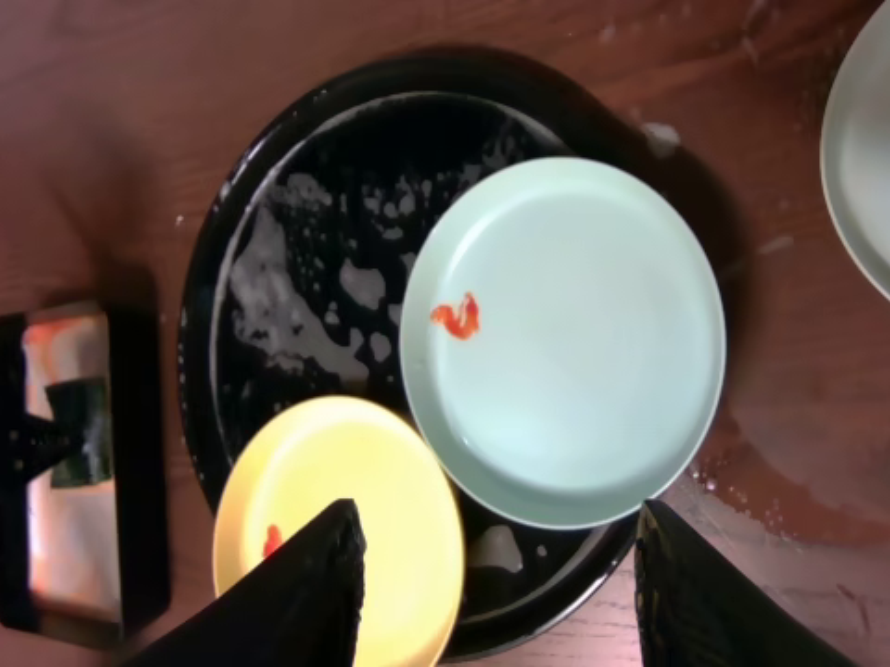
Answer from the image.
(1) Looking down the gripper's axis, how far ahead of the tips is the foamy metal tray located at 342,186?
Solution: 333 millimeters
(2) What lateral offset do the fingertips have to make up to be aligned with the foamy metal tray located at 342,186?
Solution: left 102 millimeters
